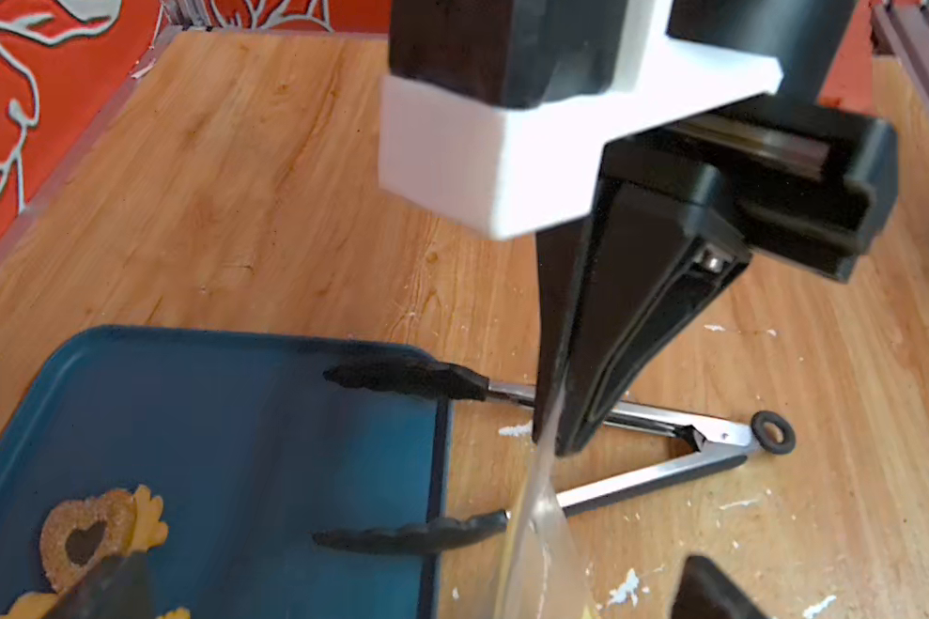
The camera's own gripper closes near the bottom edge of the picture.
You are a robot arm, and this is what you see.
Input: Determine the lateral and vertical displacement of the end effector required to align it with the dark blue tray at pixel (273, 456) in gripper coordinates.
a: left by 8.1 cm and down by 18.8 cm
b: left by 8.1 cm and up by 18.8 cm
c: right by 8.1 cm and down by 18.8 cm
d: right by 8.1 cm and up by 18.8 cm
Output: a: left by 8.1 cm and down by 18.8 cm
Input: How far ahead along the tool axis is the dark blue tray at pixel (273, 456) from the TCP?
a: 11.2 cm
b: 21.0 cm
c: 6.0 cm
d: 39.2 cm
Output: b: 21.0 cm
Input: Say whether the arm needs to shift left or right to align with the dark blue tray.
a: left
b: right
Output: a: left
